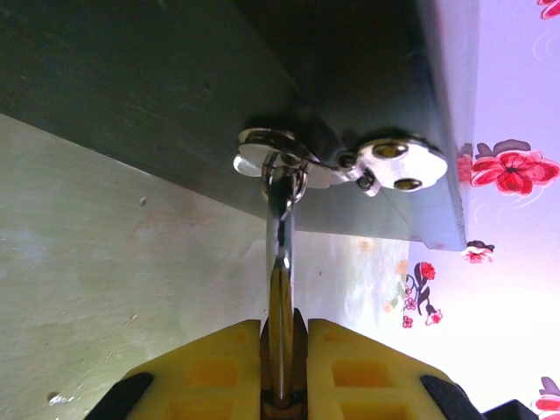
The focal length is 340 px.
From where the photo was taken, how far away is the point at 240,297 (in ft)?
0.501

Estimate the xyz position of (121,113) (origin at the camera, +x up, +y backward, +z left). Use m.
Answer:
(0.019, -0.066, 0.031)

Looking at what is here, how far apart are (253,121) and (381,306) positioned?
0.374 metres

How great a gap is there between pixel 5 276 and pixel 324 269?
0.611ft

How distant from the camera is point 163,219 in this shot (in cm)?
11.3

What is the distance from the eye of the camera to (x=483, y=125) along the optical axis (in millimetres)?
559

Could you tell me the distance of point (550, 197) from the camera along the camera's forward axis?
50.8cm

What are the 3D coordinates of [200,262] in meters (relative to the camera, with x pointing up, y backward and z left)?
(-0.020, -0.130, 0.030)

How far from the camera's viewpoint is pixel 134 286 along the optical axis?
10.4 centimetres

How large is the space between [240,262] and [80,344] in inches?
2.81

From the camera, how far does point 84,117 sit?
0.070 metres

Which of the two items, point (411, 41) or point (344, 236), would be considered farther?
point (344, 236)

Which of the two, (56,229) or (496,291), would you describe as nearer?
(56,229)

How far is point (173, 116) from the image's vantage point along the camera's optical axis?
0.064 m

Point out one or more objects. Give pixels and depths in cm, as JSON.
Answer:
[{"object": "hasp", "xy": [279, 159], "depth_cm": 6.5}]

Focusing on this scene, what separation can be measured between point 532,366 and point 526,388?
3.5 centimetres

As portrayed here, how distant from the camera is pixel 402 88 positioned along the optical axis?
0.045 m
